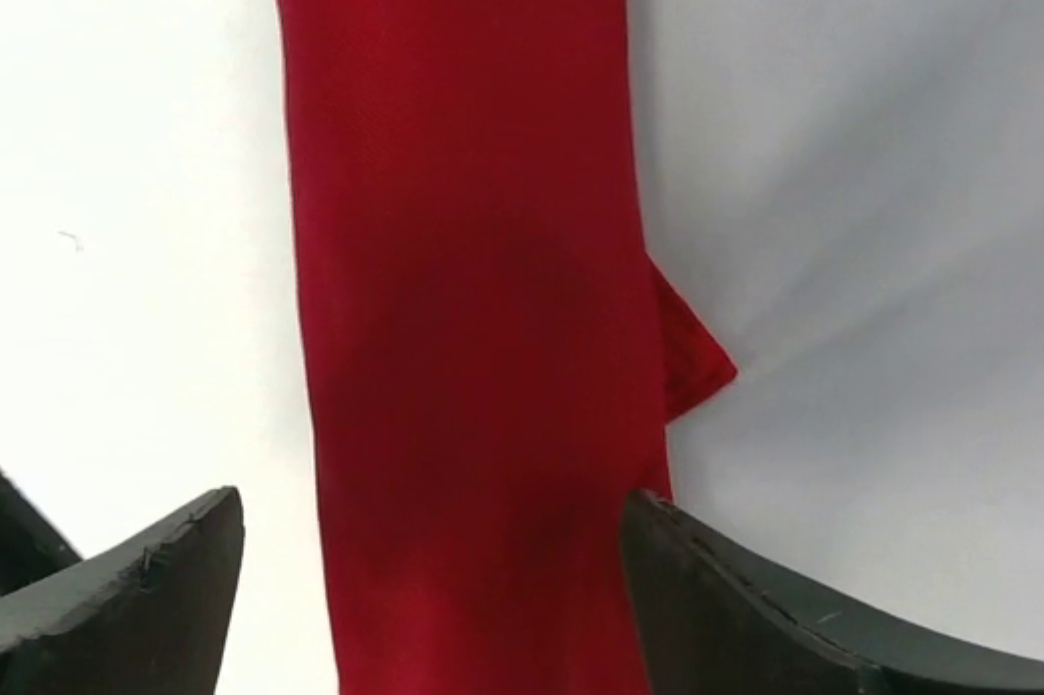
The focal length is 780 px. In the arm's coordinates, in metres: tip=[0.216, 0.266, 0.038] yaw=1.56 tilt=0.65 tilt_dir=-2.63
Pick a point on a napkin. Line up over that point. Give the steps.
Napkin: pixel (468, 428)
Going straight down, the gripper lands at: (443, 488)
Gap right in the image ≈ 0.005 m
Gap up in the image ≈ 0.012 m
Image right, in the arm's axes = (cos(yaw), sin(yaw)) = (cos(1.56), sin(1.56)) = (0.011, 1.000)
Image up, in the arm's axes = (-sin(yaw), cos(yaw)) = (-1.000, 0.011)
Move = gap right * image right + gap up * image up = 0.005 * (0.011, 1.000) + 0.012 * (-1.000, 0.011) = (-0.012, 0.005) m
Goal = tip + move = (0.216, 0.266) + (-0.012, 0.005) = (0.204, 0.271) m
Distance to move = sqrt((-0.012)^2 + 0.005^2) = 0.013 m
Lined up before moving (within 0.02 m)? 0.013 < 0.02, so yes
